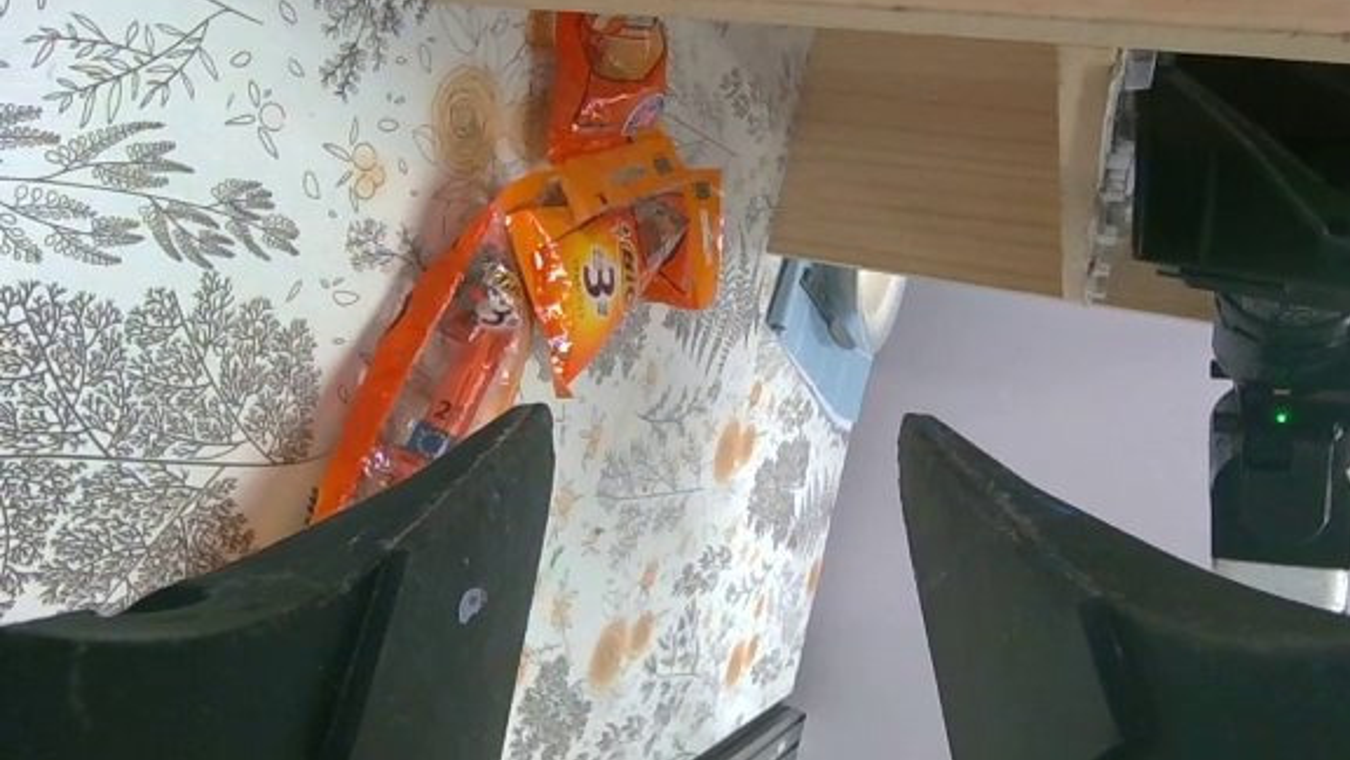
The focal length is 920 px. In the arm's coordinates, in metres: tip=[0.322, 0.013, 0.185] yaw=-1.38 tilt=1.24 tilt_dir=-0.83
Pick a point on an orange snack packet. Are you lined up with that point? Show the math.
Orange snack packet: pixel (612, 57)
Where the gripper would land if lowered vertically: (48, 296)
Error right in the picture ≈ 0.212 m
Error up in the picture ≈ 0.037 m
Picture right, in the arm's axes = (cos(yaw), sin(yaw)) = (cos(-1.38), sin(-1.38)) = (0.190, -0.982)
Picture up, in the arm's axes = (-sin(yaw), cos(yaw)) = (0.982, 0.190)
Move = error right × picture right + error up × picture up = 0.212 × (0.190, -0.982) + 0.037 × (0.982, 0.190) = (0.077, -0.201) m
New position = tip + move = (0.322, 0.013) + (0.077, -0.201) = (0.399, -0.188) m
Distance to move = √(0.077² + (-0.201)²) = 0.215 m
Lined up (within 0.02 m)? 0.215 ≥ 0.02, so no
